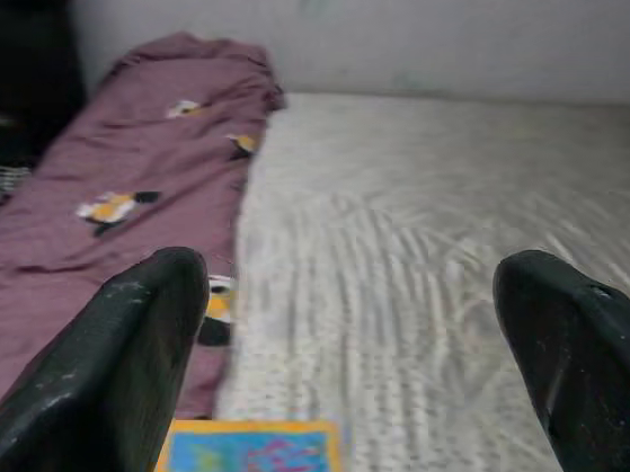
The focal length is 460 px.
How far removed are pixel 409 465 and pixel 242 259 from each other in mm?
388

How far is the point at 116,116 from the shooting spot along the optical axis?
105.2 cm

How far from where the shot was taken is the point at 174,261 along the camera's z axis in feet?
0.29

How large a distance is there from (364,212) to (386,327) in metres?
0.29

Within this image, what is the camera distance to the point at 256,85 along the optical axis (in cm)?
122.2

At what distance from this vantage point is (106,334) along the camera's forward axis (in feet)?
0.21

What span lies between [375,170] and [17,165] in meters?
0.85

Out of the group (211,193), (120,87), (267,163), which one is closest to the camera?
(211,193)

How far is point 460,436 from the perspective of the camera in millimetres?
482

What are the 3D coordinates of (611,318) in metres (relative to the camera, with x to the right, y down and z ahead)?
(0.044, 0.012, 0.066)

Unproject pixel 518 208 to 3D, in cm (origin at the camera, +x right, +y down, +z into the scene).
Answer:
(39.6, -5.2, 88.6)

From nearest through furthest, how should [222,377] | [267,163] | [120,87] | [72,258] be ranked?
[222,377] < [72,258] < [267,163] < [120,87]

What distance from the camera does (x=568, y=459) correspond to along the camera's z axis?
74mm

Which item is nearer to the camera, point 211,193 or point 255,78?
point 211,193

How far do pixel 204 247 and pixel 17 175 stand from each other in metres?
0.70

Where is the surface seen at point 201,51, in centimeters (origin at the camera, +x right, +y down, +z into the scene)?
(-31.2, -50.6, 127.7)

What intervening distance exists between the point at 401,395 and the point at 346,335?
0.11 meters

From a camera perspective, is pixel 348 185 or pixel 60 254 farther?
pixel 348 185

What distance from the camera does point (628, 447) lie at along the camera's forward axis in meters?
0.06

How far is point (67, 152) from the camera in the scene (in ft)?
3.07

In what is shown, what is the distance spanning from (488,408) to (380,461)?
14.4 centimetres

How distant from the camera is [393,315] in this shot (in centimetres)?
62.8

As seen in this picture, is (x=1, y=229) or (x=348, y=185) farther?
(x=348, y=185)
